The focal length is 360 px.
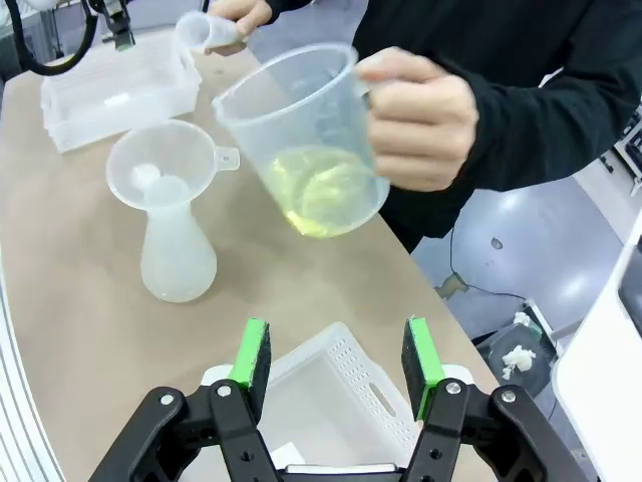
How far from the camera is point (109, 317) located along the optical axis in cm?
40.9

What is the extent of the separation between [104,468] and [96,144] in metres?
0.626

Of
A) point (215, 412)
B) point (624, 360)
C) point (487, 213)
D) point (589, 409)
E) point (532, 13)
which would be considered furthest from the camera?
point (487, 213)

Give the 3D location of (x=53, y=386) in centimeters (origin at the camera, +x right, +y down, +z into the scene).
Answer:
(-33.8, 17.6, 33.9)

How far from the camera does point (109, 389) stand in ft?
1.195

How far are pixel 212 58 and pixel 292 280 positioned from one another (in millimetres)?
565

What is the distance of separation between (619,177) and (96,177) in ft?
13.586

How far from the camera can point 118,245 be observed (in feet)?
1.511

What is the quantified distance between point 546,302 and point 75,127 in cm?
221.9

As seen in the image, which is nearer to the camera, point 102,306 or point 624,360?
point 102,306

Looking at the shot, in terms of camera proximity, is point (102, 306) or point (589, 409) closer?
point (102, 306)

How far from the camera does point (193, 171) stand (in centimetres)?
32.2

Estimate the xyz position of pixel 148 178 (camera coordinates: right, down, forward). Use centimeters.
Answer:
(-16.7, -6.4, 31.5)

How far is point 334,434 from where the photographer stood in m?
0.411

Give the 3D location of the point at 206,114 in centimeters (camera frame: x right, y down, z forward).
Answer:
(-22.1, -24.5, 62.7)

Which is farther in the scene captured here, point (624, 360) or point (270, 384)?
point (624, 360)

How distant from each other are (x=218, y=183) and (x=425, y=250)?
139.6cm

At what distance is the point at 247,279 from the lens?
48.8 centimetres

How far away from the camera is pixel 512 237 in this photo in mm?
1990

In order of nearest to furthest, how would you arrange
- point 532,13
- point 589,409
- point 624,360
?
point 532,13 → point 589,409 → point 624,360

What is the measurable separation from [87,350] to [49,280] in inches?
4.79

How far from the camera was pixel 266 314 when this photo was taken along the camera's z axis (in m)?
0.471

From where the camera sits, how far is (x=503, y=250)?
1.913 metres
